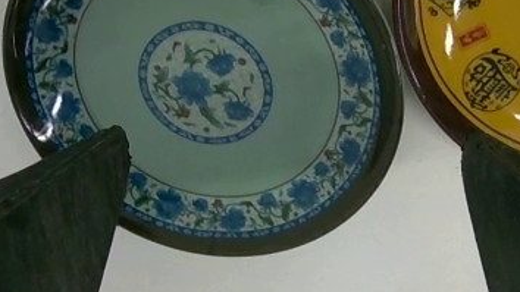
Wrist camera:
**Question:** Quick check: is the end effector to the left of the blue-green patterned plate at (182, 19)?
**Answer:** no

**Question:** Would a 4 cm forward shift leave the gripper's fingertips short of the blue-green patterned plate at (182, 19)?
**Answer:** yes

